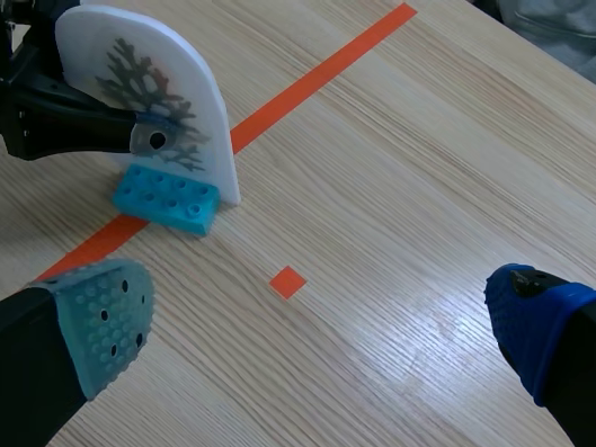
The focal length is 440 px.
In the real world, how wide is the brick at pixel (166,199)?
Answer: about 4 cm
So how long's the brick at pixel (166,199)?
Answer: about 7 cm
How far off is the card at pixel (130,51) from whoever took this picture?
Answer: about 23 cm
